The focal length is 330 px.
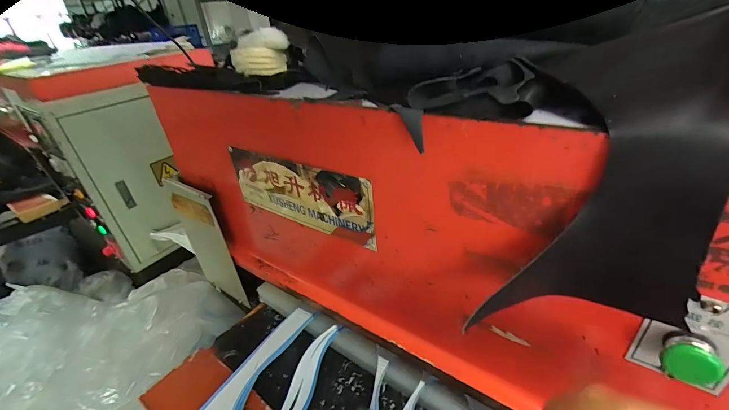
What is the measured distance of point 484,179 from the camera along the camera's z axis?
0.290 m

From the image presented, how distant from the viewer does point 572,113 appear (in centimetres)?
27.4

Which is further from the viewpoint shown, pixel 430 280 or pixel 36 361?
pixel 36 361

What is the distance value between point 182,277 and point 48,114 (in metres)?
0.587

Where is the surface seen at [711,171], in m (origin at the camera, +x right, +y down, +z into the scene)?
(0.208, -0.020, 0.195)

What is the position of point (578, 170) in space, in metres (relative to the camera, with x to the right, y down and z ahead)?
(0.160, -0.026, 0.245)

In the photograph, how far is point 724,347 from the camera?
0.240m

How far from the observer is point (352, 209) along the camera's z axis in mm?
419

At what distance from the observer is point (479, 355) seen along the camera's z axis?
488mm

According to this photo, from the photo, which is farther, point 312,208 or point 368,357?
point 368,357

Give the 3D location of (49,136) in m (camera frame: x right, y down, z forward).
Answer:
(-0.795, -0.171, 0.823)

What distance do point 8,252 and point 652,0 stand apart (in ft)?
7.966

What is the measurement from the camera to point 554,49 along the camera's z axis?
30.8cm

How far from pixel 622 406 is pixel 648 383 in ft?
1.043

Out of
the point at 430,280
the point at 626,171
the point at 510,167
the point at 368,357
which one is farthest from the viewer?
the point at 368,357

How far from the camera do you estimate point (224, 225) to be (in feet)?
2.118

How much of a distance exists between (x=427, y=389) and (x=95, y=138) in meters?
1.019

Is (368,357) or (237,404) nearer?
(237,404)

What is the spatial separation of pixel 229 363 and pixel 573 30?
2.225ft

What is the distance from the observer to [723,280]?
224 millimetres

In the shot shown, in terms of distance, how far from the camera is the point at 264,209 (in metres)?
0.559

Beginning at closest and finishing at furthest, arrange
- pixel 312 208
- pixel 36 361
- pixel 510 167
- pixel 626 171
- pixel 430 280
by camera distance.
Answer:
pixel 626 171
pixel 510 167
pixel 430 280
pixel 312 208
pixel 36 361

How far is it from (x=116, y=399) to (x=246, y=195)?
1.467ft
